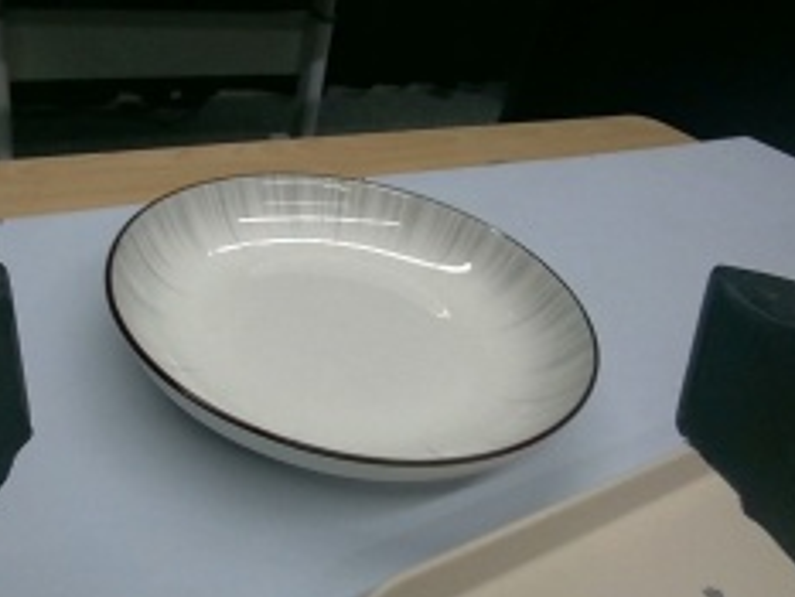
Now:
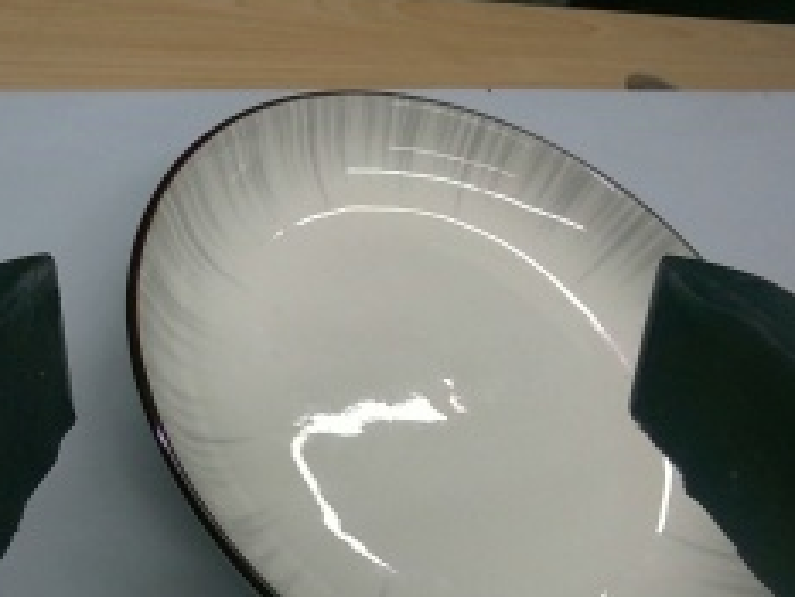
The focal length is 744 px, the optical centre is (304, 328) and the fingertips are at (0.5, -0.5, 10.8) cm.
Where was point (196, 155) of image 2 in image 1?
[140, 219]
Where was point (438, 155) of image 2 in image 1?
[316, 209]
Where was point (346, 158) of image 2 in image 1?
[250, 218]
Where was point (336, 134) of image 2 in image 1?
[240, 203]
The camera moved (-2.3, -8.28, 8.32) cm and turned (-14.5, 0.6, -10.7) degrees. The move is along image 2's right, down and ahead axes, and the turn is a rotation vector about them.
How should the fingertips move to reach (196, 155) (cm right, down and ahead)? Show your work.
In image 1: (140, 219)
Lens distortion: small
Corrected for the turn = (140, 219) rotated by (14.5, -0.6, 10.7) degrees = (162, -18)
Shift in y = -18 - 155 = -173 px
Pixels from centre = -18 - 328 = -346 px
Depth = (focal length * move down - pixels from centre * move ahead) / shift = (744 * (-8.28) - (-346) * 8.32) / (-173) = (-6160.32 - (-2878.72)) / (-173) = -3281.6 / (-173) = 19.0 cm
Right of the camera = (x - centre x) * depth / focal length = (196 - 304) * 19.0 / 744 = -2.8 cm
Down from the camera = (y - centre y) * depth / focal length = (155 - 328) * 19.0 / 744 = -4.4 cm
Offset = (right, down, depth) - fingertips = (-2.8, -4.4, 19.0) - (0.5, -0.5, 10.8) = (-3.3, -3.9, 8.2) cm
Would closing now pinch that exact spot? no
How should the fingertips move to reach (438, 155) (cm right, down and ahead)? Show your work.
In image 1: (316, 209)
Lens distortion: small
Corrected for the turn = (316, 209) rotated by (14.5, -0.6, 10.7) degrees = (351, 8)
Shift in y = 8 - 155 = -147 px
Pixels from centre = 8 - 328 = -320 px
Depth = (focal length * move down - pixels from centre * move ahead) / shift = (744 * (-8.28) - (-320) * 8.32) / (-147) = (-6160.32 - (-2662.4)) / (-147) = -3497.92 / (-147) = 23.8 cm
Right of the camera = (x - centre x) * depth / focal length = (438 - 304) * 23.8 / 744 = 4.3 cm
Down from the camera = (y - centre y) * depth / focal length = (155 - 328) * 23.8 / 744 = -5.5 cm
Offset = (right, down, depth) - fingertips = (4.3, -5.5, 23.8) - (0.5, -0.5, 10.8) = (3.8, -5.0, 13.0) cm
Would closing now pinch that exact spot? no
